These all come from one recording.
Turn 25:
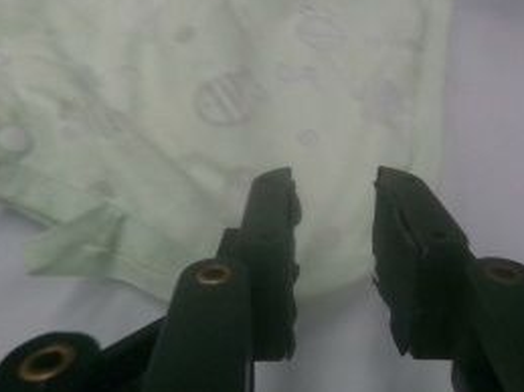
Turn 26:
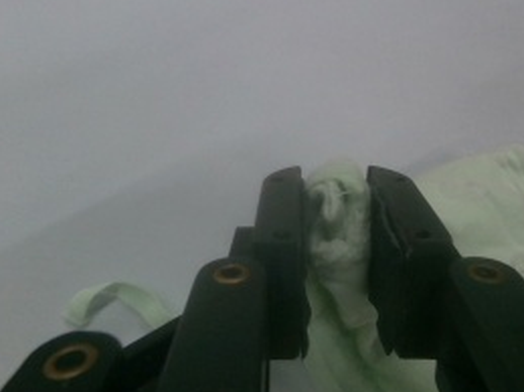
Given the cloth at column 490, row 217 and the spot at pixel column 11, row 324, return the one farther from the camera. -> The cloth at column 490, row 217.
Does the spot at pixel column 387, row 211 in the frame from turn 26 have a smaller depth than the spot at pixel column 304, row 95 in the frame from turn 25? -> Yes.
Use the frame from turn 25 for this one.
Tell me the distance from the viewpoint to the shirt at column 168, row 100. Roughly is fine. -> Approximately 7 in.
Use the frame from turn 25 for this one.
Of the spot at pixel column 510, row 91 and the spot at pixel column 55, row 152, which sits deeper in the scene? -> The spot at pixel column 510, row 91.
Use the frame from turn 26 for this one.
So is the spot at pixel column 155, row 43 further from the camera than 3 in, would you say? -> Yes.
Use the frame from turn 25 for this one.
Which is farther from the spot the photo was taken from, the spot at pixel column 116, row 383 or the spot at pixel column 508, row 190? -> The spot at pixel column 508, row 190.
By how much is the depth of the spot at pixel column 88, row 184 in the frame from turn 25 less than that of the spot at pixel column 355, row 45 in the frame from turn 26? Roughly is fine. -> 3 in.
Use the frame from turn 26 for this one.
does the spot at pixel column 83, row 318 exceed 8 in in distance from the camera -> No.
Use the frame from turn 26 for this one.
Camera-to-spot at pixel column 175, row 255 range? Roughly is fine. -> Approximately 6 in.
